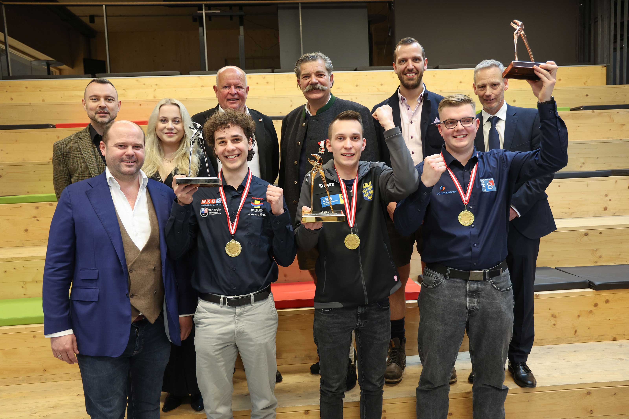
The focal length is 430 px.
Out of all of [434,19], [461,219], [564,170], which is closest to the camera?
[461,219]

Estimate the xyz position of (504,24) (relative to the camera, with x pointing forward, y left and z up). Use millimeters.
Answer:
(8047, -3544, 3461)

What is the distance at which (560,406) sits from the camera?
7.84ft

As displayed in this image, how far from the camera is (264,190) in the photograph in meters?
2.04

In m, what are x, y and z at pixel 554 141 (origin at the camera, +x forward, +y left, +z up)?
(1.85, -1.03, 0.29)

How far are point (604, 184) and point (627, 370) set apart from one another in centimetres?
174

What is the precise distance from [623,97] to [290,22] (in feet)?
16.1

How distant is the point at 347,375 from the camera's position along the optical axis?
7.36ft

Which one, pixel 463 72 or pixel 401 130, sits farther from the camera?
pixel 463 72

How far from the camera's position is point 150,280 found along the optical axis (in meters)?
1.82

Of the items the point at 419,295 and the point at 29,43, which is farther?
the point at 29,43

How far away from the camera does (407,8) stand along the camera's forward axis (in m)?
8.05

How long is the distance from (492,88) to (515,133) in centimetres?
28

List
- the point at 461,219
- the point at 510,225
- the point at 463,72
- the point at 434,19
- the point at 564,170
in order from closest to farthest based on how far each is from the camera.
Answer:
the point at 461,219, the point at 510,225, the point at 564,170, the point at 463,72, the point at 434,19

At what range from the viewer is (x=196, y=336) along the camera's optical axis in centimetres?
192

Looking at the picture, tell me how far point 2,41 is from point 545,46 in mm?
8923

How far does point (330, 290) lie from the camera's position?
1966 millimetres

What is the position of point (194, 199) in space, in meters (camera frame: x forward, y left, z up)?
(2.00, 0.56, 0.05)

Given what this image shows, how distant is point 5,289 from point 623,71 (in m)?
7.87

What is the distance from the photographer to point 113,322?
1.70 meters

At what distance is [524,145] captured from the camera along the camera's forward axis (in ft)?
7.73

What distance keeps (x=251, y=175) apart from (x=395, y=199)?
27.0 inches
